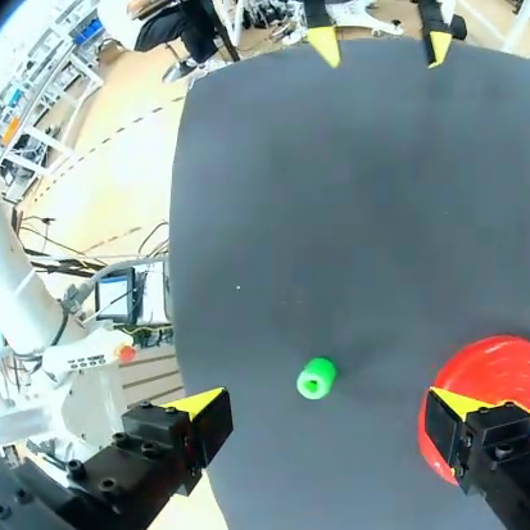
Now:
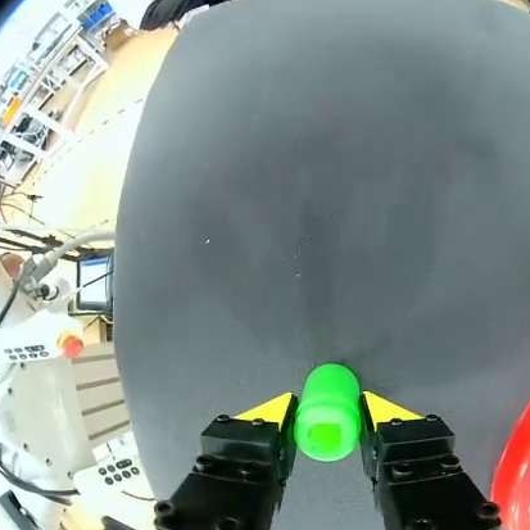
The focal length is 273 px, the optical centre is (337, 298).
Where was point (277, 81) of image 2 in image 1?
[276, 172]
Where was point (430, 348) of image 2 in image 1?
[370, 345]
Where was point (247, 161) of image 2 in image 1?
[262, 237]
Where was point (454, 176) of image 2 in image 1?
[386, 244]
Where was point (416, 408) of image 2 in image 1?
[364, 379]
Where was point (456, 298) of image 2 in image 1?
[384, 318]
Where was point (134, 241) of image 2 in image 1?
[190, 285]
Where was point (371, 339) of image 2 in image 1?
[337, 341]
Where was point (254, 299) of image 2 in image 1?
[274, 321]
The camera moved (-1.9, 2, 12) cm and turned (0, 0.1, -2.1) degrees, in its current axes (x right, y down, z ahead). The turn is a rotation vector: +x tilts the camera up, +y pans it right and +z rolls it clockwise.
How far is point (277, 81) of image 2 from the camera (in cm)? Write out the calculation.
Same point in image 1: (276, 172)
Lens distortion: too large to triangulate
Depth ≈ 14.9 cm
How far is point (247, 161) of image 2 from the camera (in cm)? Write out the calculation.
Same point in image 1: (262, 237)
Lens distortion: too large to triangulate
Depth ≈ 14.6 cm
